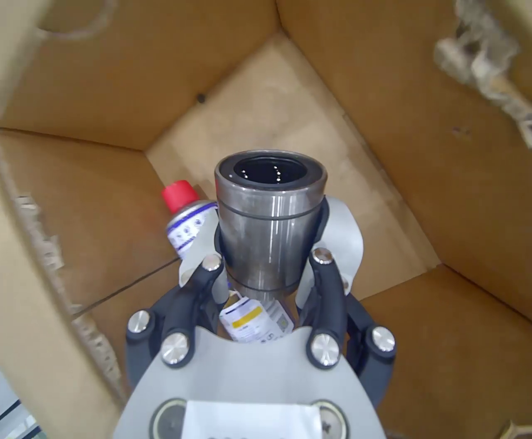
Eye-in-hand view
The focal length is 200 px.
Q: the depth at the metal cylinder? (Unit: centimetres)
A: roughly 8.4 cm
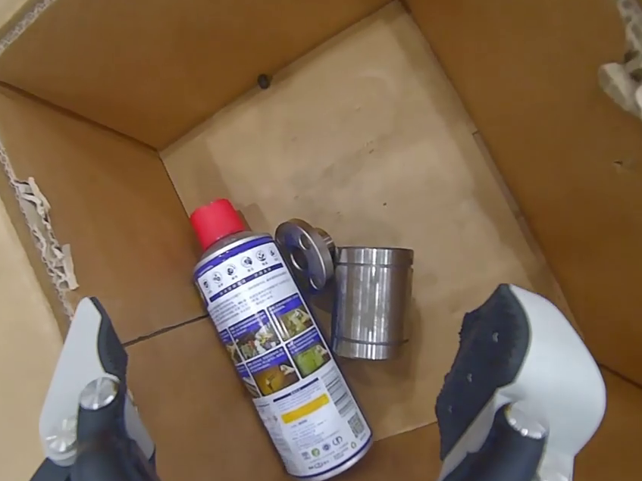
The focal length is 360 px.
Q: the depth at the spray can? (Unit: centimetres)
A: roughly 22.5 cm
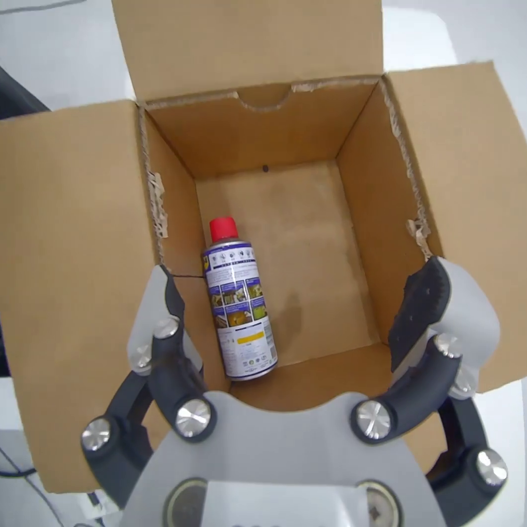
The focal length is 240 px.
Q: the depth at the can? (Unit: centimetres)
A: roughly 27.3 cm
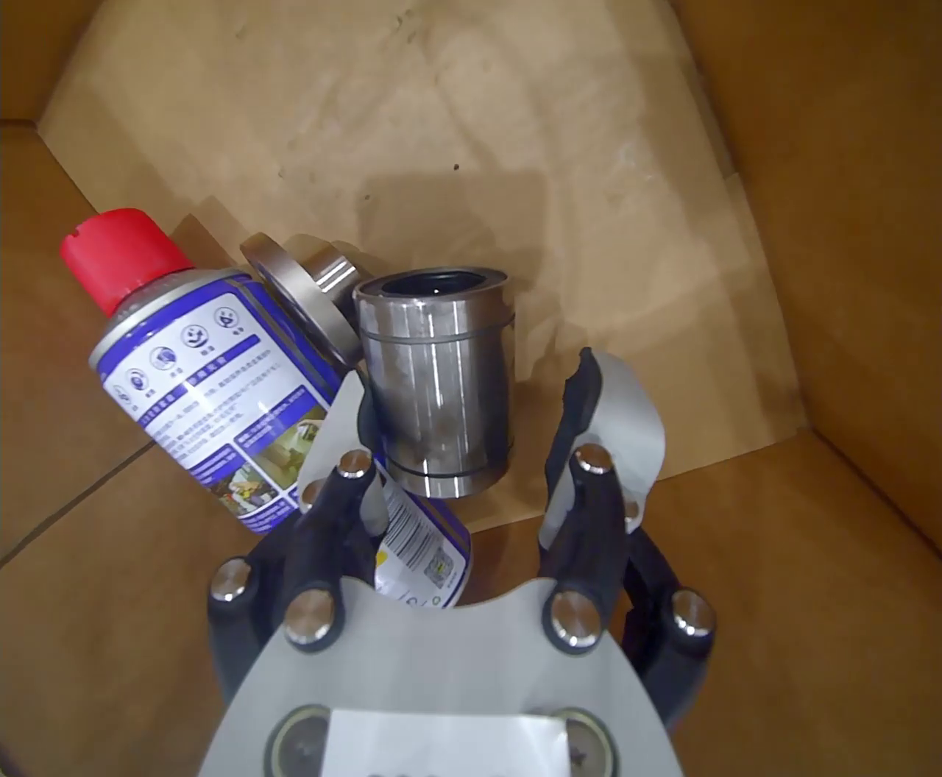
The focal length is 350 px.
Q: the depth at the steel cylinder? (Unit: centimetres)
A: roughly 9.6 cm
